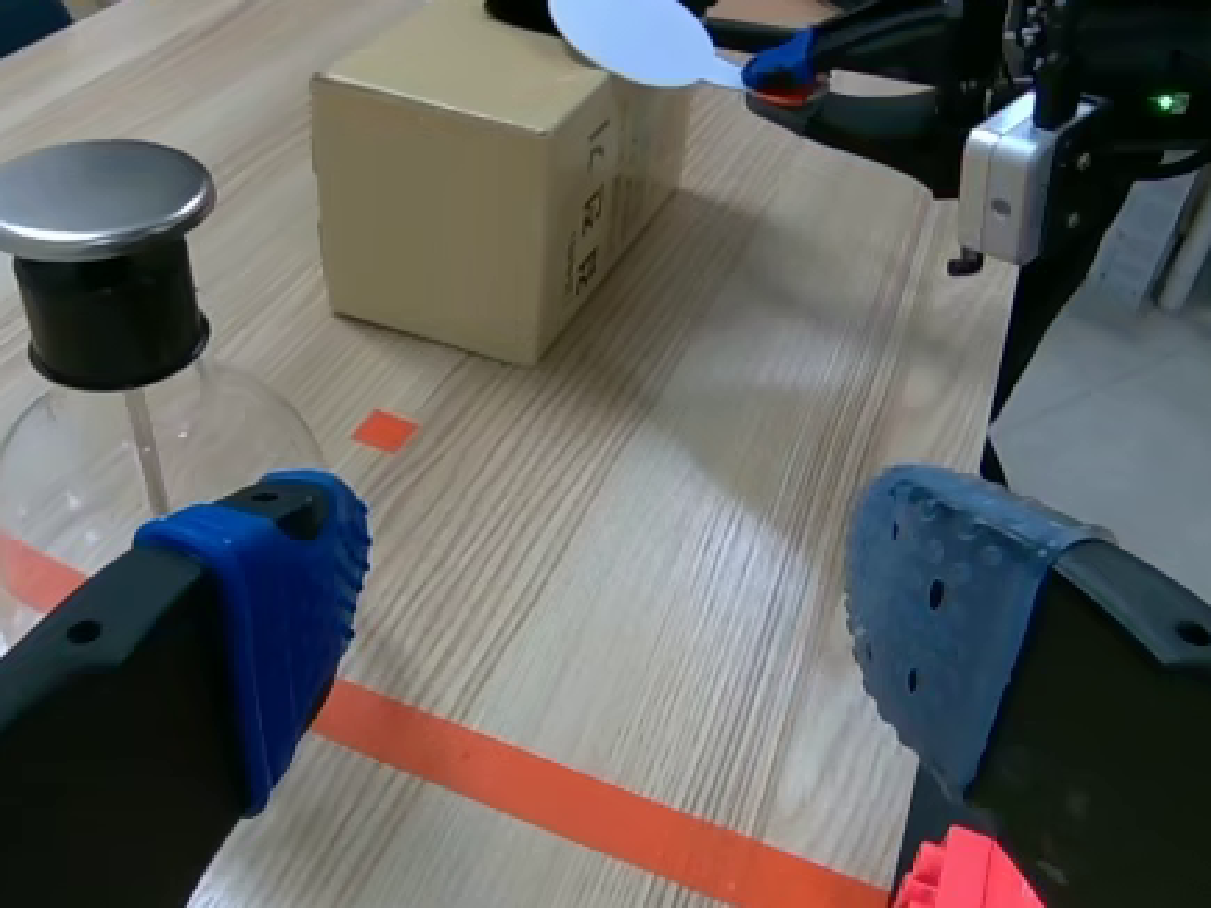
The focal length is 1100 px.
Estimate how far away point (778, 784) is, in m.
0.300
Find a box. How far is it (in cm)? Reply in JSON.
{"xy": [491, 171], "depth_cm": 39.3}
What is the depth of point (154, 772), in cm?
9.6
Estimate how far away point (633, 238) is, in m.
0.506
